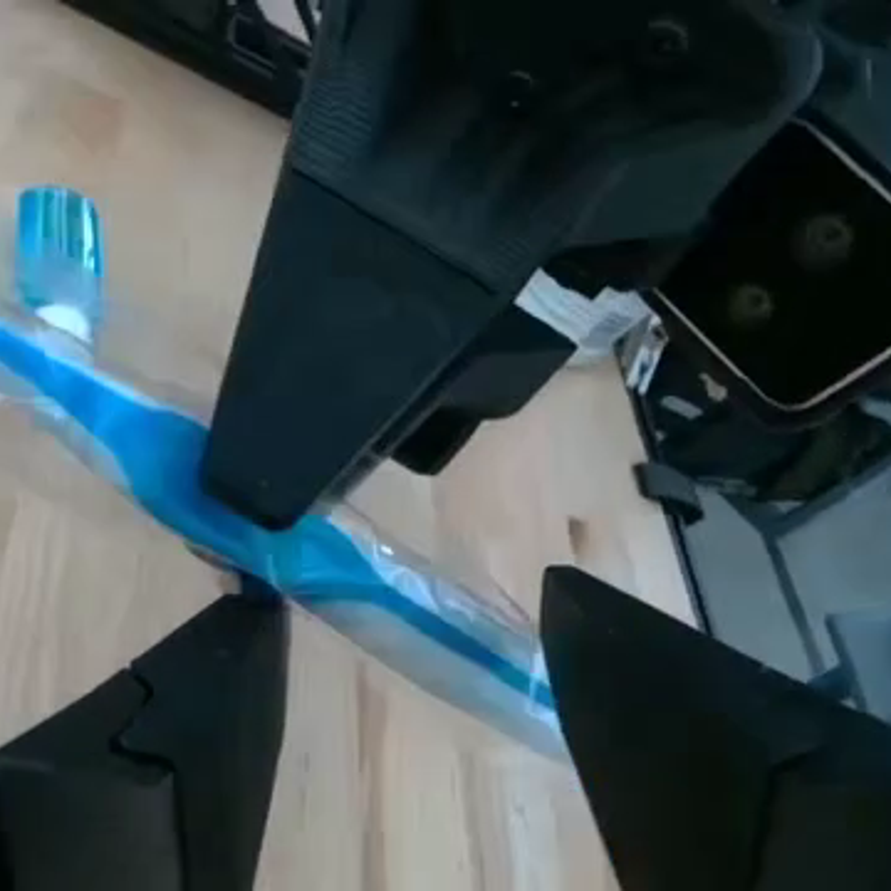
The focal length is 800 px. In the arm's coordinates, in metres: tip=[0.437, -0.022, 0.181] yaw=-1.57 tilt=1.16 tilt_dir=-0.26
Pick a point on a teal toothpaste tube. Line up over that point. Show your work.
Teal toothpaste tube: at (55, 248)
Going straight down, the gripper lands at: (59, 889)
Error right in the image ≈ -0.064 m
Error up in the image ≈ 0.227 m
Image right, in the arm's axes = (cos(yaw), sin(yaw)) = (cos(-1.57), sin(-1.57)) = (0.001, -1.000)
Image up, in the arm's axes = (-sin(yaw), cos(yaw)) = (1.000, 0.001)
Move = error right × image right + error up × image up = -0.064 × (0.001, -1.000) + 0.227 × (1.000, 0.001) = (0.227, 0.064) m
New position = tip + move = (0.437, -0.022) + (0.227, 0.064) = (0.664, 0.042) m
Distance to move = √(0.227² + 0.064²) = 0.236 m
Already lined up (within 0.02 m)? 0.236 ≥ 0.02, so no
